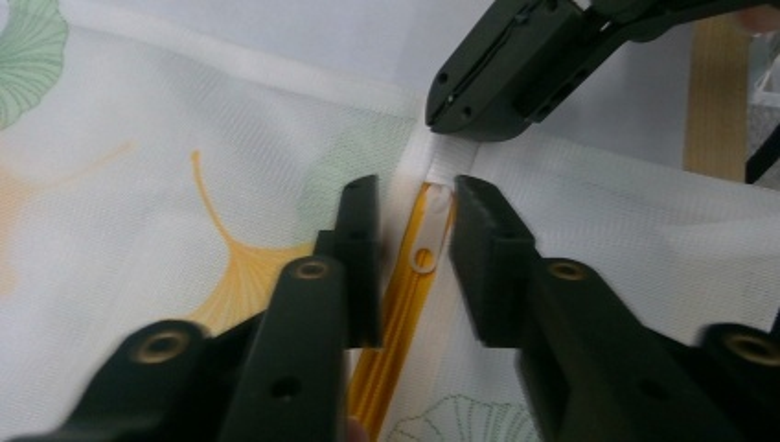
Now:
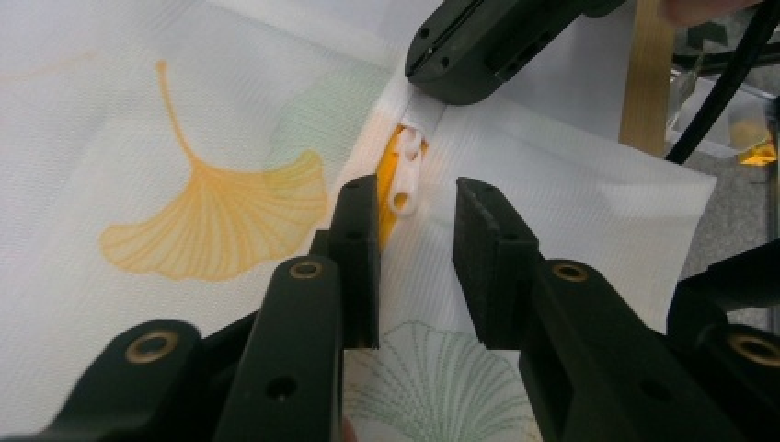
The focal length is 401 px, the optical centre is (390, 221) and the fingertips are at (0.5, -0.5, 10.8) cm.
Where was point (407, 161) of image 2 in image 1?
[432, 216]
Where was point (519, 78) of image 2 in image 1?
[560, 112]
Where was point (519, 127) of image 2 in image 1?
[562, 163]
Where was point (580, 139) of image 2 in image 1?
[634, 171]
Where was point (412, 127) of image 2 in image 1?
[439, 184]
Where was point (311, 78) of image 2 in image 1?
[334, 138]
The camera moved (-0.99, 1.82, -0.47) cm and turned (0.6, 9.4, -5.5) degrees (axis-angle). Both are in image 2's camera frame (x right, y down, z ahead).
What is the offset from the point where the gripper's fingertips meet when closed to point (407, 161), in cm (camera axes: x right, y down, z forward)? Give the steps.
In image 1: (432, 216)
Lens distortion: small
With the camera's turn undone = (432, 216) rotated by (-0.6, -9.4, 5.5) degrees = (366, 221)
Parallax in y = 221 − 161 = 60 px
Pixels from centre = 221 − 221 = 0 px
Depth = (focal length × move down − pixels from centre × move ahead) ÷ parallax = (401 × 1.82 − 0 × (-0.47)) ÷ 60 = (729.82 − 0) ÷ 60 = 729.82 ÷ 60 = 12.2 cm
Right of the camera = (x − centre x) × depth ÷ focal length = (407 − 390) × 12.2 ÷ 401 = 0.5 cm
Down from the camera = (y − centre y) × depth ÷ focal length = (161 − 221) × 12.2 ÷ 401 = -1.8 cm
From the fingertips = (right, down, depth) − fingertips = (0.5, -1.8, 12.2) − (0.5, -0.5, 10.8) = (0.0, -1.3, 1.4) cm
Between the fingers? no
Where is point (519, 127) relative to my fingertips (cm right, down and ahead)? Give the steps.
In image 1: (562, 163)
Lens distortion: small
With the camera's turn undone = (562, 163) rotated by (-0.6, -9.4, 5.5) degrees = (493, 183)
Parallax in y = 183 − 127 = 56 px
Pixels from centre = 183 − 221 = -38 px
Depth = (focal length × move down − pixels from centre × move ahead) ÷ parallax = (401 × 1.82 − (-38) × (-0.47)) ÷ 56 = (729.82 − 17.86) ÷ 56 = 711.96 ÷ 56 = 12.7 cm
Right of the camera = (x − centre x) × depth ÷ focal length = (519 − 390) × 12.7 ÷ 401 = 4.1 cm
Down from the camera = (y − centre y) × depth ÷ focal length = (127 − 221) × 12.7 ÷ 401 = -3.0 cm
From the fingertips = (right, down, depth) − fingertips = (4.1, -3.0, 12.7) − (0.5, -0.5, 10.8) = (3.6, -2.5, 1.9) cm
Between the fingers? no
